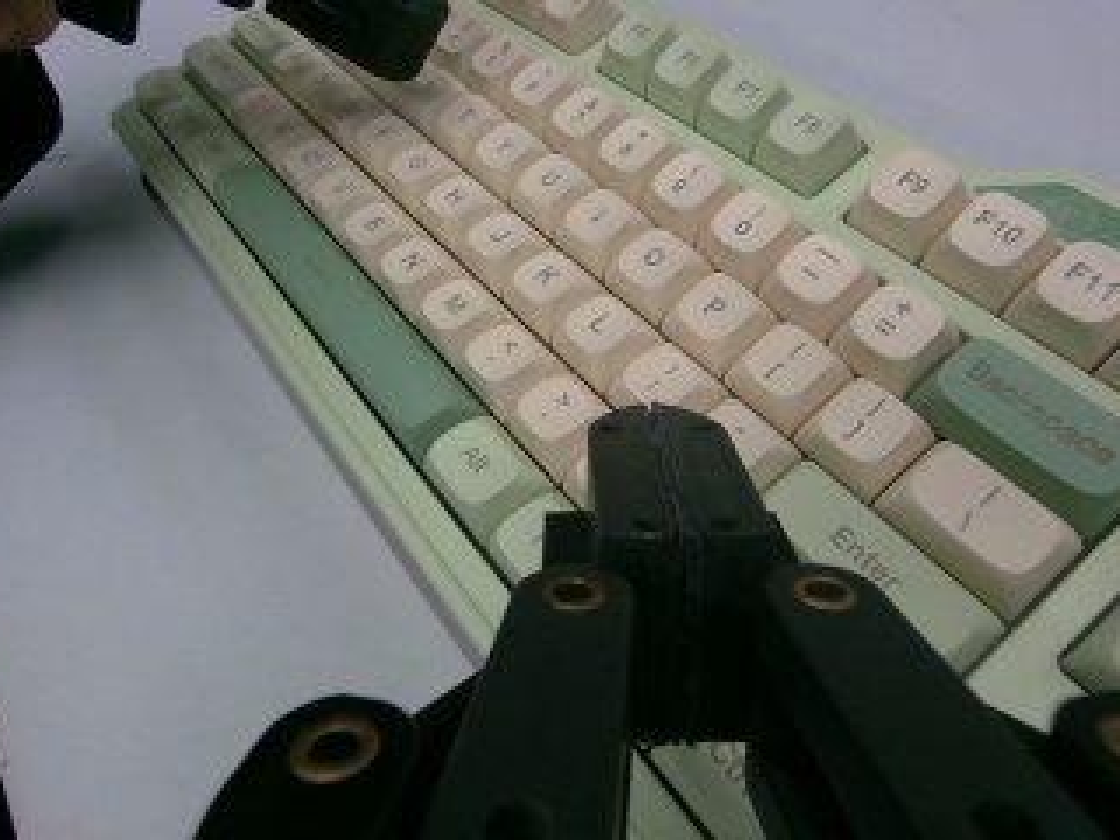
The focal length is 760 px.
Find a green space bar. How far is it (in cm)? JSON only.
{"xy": [411, 390], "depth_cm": 16.0}
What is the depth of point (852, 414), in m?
0.135
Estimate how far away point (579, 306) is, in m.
0.163
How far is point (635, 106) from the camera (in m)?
0.194
